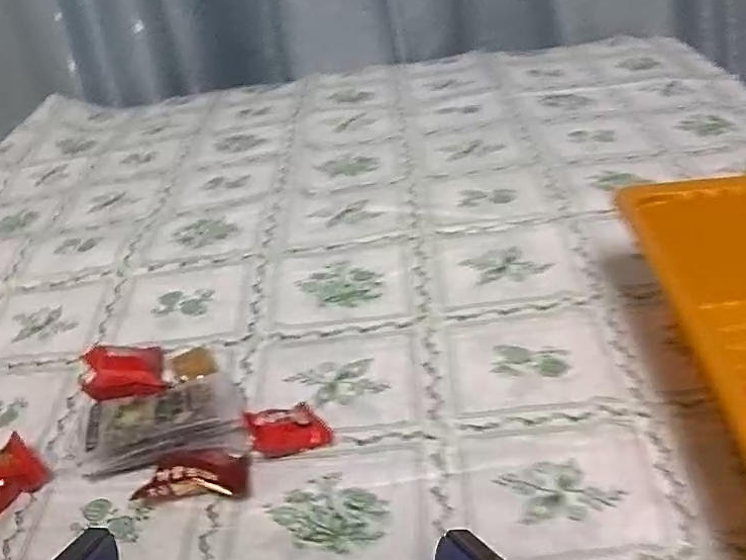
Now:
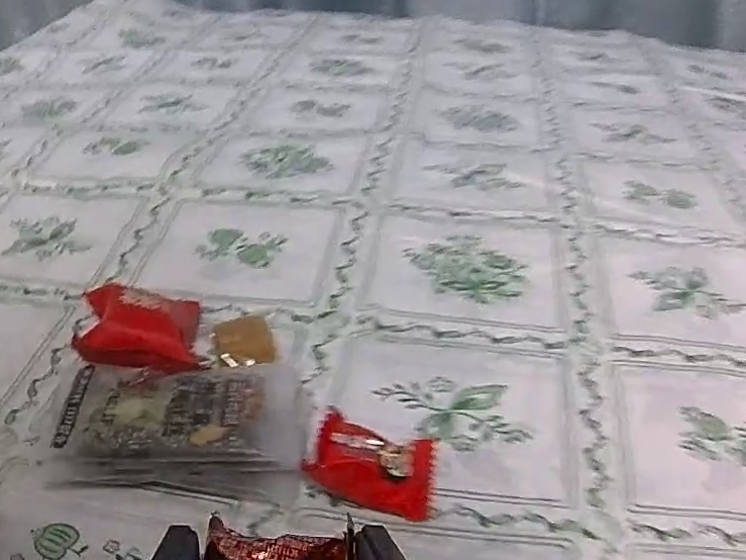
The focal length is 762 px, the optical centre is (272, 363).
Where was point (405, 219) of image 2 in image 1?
[295, 259]
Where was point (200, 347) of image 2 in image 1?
[166, 375]
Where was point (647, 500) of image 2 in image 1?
[469, 409]
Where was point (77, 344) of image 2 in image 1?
[85, 389]
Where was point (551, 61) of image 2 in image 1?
[408, 97]
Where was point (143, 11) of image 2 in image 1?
[72, 119]
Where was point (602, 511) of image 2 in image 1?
[438, 422]
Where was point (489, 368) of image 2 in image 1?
[359, 349]
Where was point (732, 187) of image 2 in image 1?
[549, 174]
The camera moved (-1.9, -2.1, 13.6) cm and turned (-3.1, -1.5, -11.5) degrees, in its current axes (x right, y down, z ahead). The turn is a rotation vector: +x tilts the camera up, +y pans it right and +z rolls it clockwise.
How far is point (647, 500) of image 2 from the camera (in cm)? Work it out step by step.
In image 1: (469, 409)
Lens distortion: too large to triangulate
Depth by eye ≈ 21.4 cm
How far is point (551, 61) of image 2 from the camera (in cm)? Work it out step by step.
In image 1: (408, 97)
Lens distortion: too large to triangulate
Depth by eye ≈ 53.5 cm
